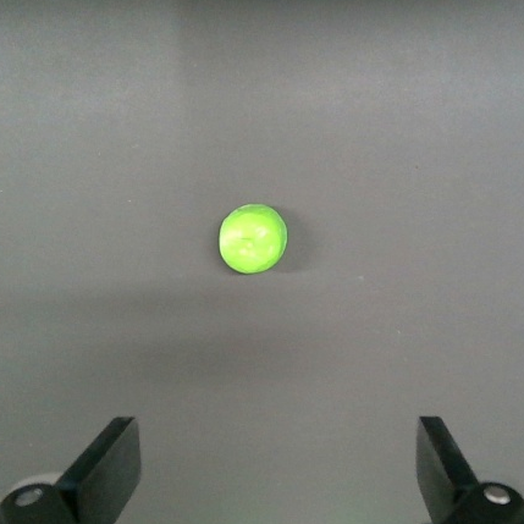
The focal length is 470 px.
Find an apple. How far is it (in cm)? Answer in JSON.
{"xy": [254, 240], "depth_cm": 50.1}
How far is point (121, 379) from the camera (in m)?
0.616
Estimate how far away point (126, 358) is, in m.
0.609
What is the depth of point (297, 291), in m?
0.585
